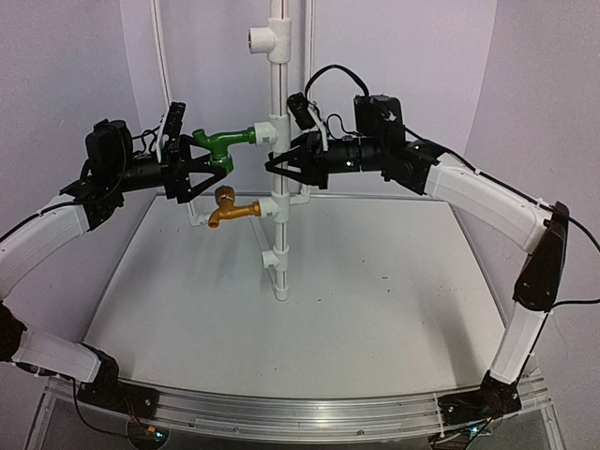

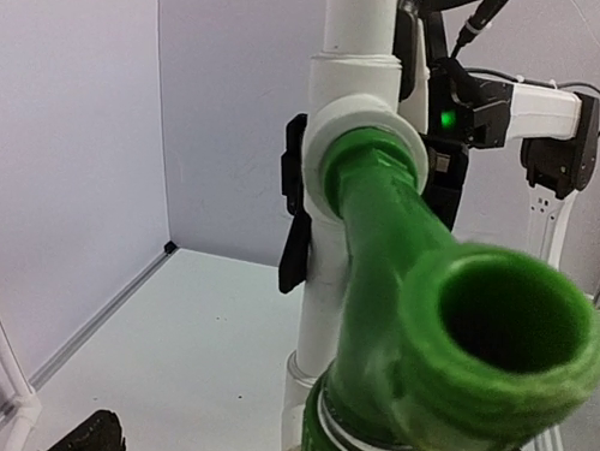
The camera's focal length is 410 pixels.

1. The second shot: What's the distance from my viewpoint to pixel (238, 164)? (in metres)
0.861 m
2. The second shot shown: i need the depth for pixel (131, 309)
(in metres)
0.736 m
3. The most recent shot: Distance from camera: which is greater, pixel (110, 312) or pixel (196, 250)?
pixel (196, 250)
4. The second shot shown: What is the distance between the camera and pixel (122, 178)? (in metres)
0.764 m
